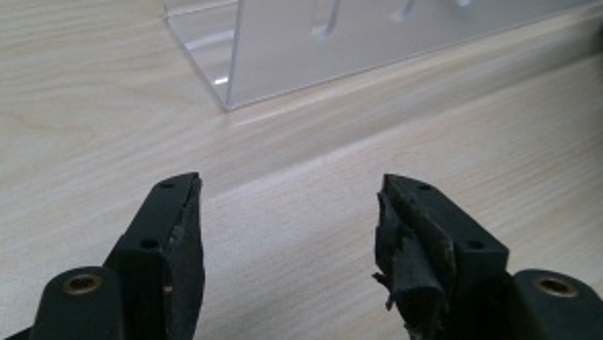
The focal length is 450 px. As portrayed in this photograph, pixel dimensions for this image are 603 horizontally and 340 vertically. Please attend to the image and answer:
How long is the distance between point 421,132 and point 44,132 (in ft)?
0.506

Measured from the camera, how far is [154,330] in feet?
0.234

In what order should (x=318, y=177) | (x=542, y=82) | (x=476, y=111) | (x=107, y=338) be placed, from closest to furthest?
(x=107, y=338) → (x=318, y=177) → (x=476, y=111) → (x=542, y=82)

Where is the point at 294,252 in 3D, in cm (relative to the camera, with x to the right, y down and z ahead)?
(-0.3, 2.8, 15.2)

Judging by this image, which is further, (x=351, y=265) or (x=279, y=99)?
(x=279, y=99)

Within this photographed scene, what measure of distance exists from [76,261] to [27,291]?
0.053 ft

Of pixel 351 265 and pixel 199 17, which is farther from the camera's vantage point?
pixel 199 17

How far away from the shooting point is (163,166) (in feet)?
0.526

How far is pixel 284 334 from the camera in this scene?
134 millimetres

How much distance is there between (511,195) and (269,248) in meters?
0.105

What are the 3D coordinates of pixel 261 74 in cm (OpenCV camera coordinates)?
(-1.6, -3.7, 17.6)

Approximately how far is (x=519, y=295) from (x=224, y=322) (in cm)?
8.8

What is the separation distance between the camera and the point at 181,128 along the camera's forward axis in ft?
0.568

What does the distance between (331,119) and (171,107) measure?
6.7 cm

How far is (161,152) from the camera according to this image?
16.4 centimetres

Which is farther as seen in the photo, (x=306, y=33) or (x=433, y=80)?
(x=433, y=80)

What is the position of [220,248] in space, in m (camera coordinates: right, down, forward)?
(-0.027, 0.026, 0.146)

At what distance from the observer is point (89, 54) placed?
18.6 centimetres

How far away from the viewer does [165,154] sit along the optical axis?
16.4cm

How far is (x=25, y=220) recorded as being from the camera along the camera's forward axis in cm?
13.5

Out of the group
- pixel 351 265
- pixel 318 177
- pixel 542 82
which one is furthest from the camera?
pixel 542 82

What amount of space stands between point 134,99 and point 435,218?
0.134m

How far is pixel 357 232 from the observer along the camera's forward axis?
163 millimetres
